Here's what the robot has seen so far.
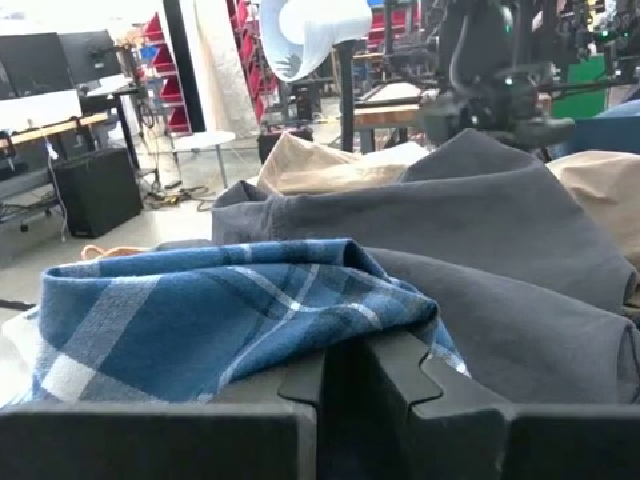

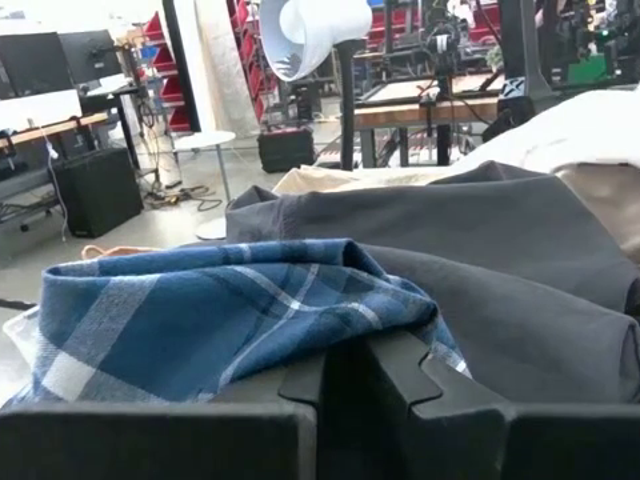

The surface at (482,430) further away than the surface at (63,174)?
No
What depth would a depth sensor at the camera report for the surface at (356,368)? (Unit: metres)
0.08
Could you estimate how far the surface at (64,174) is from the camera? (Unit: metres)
3.11
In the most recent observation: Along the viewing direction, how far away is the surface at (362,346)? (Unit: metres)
0.08
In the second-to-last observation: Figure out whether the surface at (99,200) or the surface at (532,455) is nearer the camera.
surface at (532,455)
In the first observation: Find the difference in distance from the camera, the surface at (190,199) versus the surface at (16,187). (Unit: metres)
0.59
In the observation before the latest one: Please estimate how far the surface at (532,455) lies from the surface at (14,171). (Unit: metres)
4.00
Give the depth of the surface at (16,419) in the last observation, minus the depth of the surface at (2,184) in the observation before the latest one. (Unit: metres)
-2.97
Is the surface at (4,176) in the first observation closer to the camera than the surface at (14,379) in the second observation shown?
No
